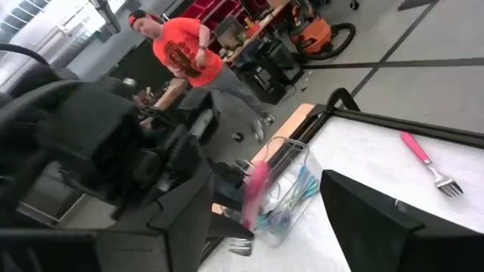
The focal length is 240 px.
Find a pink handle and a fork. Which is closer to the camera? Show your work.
Pink handle: at (405, 136), depth ≈ 52.3 cm
Fork: at (446, 184), depth ≈ 41.3 cm
Comparison: 41.3 < 52.3
Answer: fork
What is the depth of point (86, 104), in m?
0.14
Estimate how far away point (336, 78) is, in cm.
251.6
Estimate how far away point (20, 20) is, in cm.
318.6
